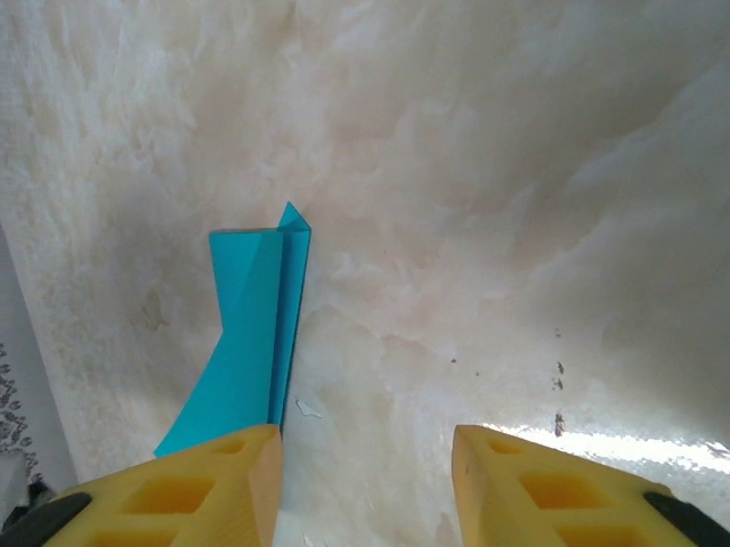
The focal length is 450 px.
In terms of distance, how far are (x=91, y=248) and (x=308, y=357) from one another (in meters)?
0.282

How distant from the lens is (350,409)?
0.580ft

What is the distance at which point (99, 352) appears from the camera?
1.404ft

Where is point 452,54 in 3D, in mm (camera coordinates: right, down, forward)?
(23, -58, 115)

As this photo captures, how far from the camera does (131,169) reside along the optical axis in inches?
10.89

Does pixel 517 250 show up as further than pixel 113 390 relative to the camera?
No

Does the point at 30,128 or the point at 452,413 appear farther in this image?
the point at 30,128

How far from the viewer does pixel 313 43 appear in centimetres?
14.8

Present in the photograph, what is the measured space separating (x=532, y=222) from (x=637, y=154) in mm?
27

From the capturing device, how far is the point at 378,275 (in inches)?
5.93

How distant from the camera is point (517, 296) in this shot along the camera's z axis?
0.118m

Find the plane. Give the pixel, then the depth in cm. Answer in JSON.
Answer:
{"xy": [252, 342], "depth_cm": 18.0}

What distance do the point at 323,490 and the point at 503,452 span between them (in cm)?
14.9

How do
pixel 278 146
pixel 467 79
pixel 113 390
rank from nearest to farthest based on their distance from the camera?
pixel 467 79 → pixel 278 146 → pixel 113 390

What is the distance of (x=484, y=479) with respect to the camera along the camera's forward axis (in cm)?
7.2

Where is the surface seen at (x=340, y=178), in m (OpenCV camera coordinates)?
(-0.008, -0.034, 0.153)

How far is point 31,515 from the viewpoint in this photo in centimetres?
5.9

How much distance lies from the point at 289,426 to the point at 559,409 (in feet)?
0.438
